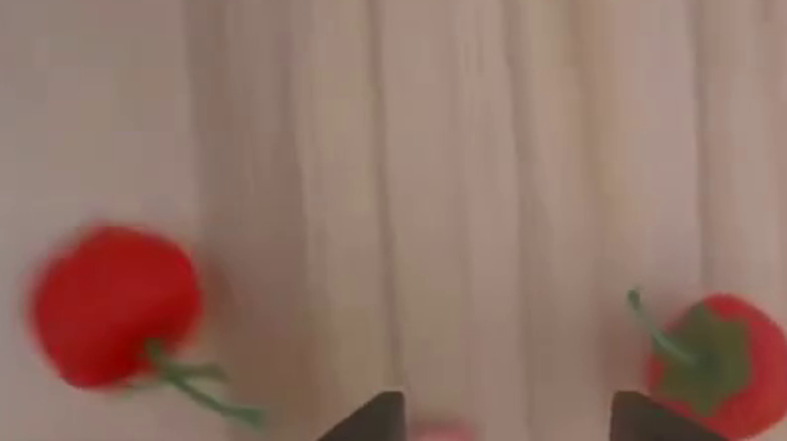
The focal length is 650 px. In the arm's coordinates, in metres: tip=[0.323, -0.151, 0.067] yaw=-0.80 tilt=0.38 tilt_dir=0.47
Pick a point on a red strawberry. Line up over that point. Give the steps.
Red strawberry: at (720, 364)
Where the gripper would land: (460, 365)
Error right in the picture ≈ 0.066 m
Error up in the picture ≈ 0.002 m
Picture right, in the arm's axes = (cos(yaw), sin(yaw)) = (cos(-0.80), sin(-0.80)) = (0.697, -0.717)
Picture up, in the arm's axes = (-sin(yaw), cos(yaw)) = (0.717, 0.697)
Move = error right * picture right + error up * picture up = 0.066 * (0.697, -0.717) + 0.002 * (0.717, 0.697) = (0.047, -0.046) m
New position = tip + move = (0.323, -0.151) + (0.047, -0.046) = (0.370, -0.197) m
Distance to move = sqrt(0.047^2 + (-0.046)^2) = 0.066 m
Lined up before moving (within 0.02 m)? 0.066 >= 0.02, so no
